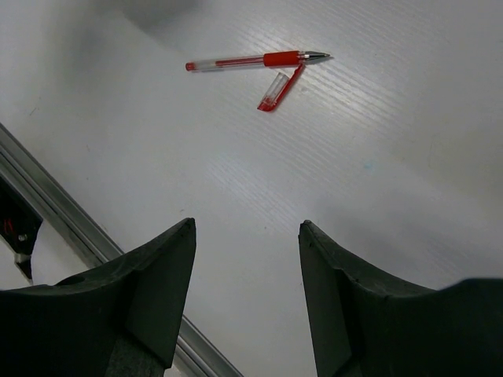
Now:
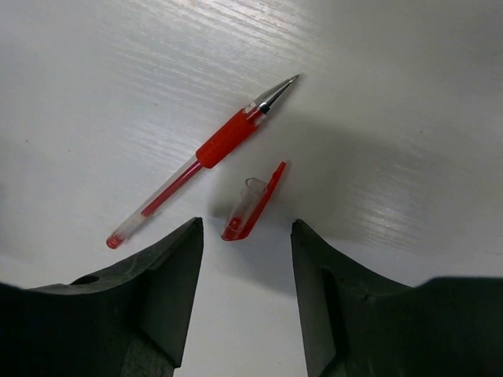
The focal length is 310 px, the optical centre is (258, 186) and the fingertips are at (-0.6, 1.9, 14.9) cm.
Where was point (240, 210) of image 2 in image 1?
[272, 94]
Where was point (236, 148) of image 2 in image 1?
[285, 66]
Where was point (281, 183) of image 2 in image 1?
[298, 78]
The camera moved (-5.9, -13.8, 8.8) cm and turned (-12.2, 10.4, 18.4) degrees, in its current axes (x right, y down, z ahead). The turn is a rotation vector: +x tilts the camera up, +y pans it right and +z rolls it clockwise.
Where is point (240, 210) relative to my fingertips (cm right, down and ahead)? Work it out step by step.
Match in image 1: (272, 94)
Lens distortion: small
Without the rotation = (272, 94) rotated by (12.2, -10.4, -18.4) degrees = (170, 25)
Parallax in y = 25 - 210 = -185 px
Pixels from centre = 25 - 186 = -161 px
Depth = (focal length * move down - pixels from centre * move ahead) / parallax = (310 * (-13.8) - (-161) * 8.8) / (-185) = (-4278 - (-1416.8)) / (-185) = -2861.2 / (-185) = 15.5 cm
Right of the camera = (x - centre x) * depth / focal length = (240 - 258) * 15.5 / 310 = -0.9 cm
Down from the camera = (y - centre y) * depth / focal length = (210 - 186) * 15.5 / 310 = 1.2 cm
Offset = (right, down, depth) - fingertips = (-0.9, 1.2, 15.5) - (-0.6, 1.9, 14.9) = (-0.3, -0.7, 0.6) cm
Between the fingers? maybe
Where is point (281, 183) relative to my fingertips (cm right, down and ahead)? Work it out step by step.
Match in image 1: (298, 78)
Lens distortion: small
Without the rotation = (298, 78) rotated by (12.2, -10.4, -18.4) degrees = (192, -2)
Parallax in y = -2 - 183 = -185 px
Pixels from centre = -2 - 186 = -188 px
Depth = (focal length * move down - pixels from centre * move ahead) / parallax = (310 * (-13.8) - (-188) * 8.8) / (-185) = (-4278 - (-1654.4)) / (-185) = -2623.6 / (-185) = 14.2 cm
Right of the camera = (x - centre x) * depth / focal length = (281 - 258) * 14.2 / 310 = 1.1 cm
Down from the camera = (y - centre y) * depth / focal length = (183 - 186) * 14.2 / 310 = -0.1 cm
Offset = (right, down, depth) - fingertips = (1.1, -0.1, 14.2) - (-0.6, 1.9, 14.9) = (1.7, -2.0, -0.7) cm
Between the fingers? no
